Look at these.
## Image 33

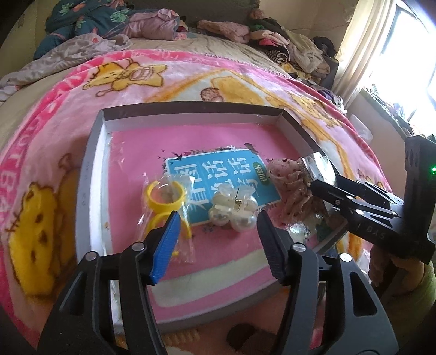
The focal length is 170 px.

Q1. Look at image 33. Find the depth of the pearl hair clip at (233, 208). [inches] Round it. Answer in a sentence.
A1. Along the camera's viewing axis, the pearl hair clip at (233, 208) is 5 in out.

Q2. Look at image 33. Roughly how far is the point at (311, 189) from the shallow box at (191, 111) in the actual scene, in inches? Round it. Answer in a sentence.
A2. Going straight from the point at (311, 189) to the shallow box at (191, 111) covers 7 in.

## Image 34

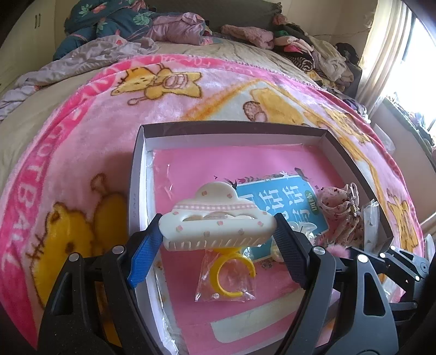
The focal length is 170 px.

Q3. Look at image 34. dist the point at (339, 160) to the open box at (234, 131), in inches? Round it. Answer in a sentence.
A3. The segment joining the point at (339, 160) and the open box at (234, 131) has a length of 8 in.

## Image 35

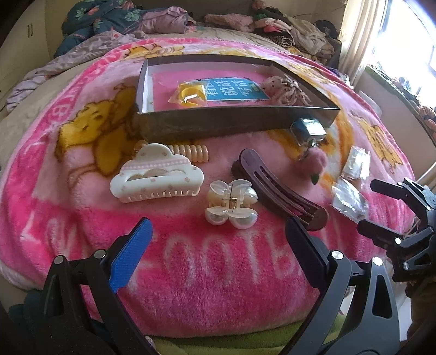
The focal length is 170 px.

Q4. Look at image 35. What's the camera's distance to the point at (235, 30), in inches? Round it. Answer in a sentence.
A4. The camera depth at the point at (235, 30) is 46 in.

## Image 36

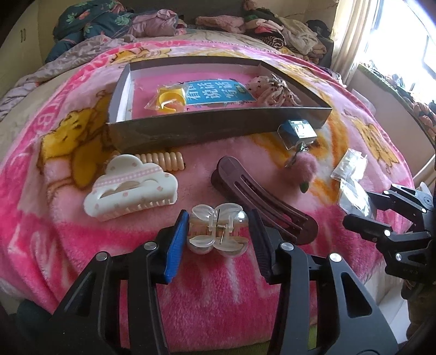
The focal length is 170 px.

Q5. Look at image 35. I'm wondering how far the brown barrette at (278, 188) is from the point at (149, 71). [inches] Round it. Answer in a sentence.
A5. As the crow flies, the point at (149, 71) to the brown barrette at (278, 188) is 12 in.

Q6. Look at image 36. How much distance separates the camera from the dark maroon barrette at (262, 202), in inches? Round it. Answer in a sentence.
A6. The image puts the dark maroon barrette at (262, 202) at a depth of 6 in.

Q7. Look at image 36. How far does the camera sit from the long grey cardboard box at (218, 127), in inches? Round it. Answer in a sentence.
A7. From the lens, the long grey cardboard box at (218, 127) is about 6 in away.

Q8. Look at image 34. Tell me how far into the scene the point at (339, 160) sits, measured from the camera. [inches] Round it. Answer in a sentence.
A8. From where the picture was taken, the point at (339, 160) is about 9 in away.

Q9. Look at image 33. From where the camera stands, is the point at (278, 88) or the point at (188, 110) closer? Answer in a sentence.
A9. In the comparison between the point at (278, 88) and the point at (188, 110), the closer to the camera is the point at (188, 110).

